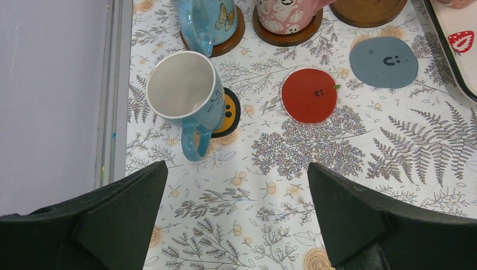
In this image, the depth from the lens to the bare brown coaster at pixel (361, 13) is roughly 0.358 m.
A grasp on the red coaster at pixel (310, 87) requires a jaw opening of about 0.077 m.
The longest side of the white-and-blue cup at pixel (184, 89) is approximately 0.105 m.
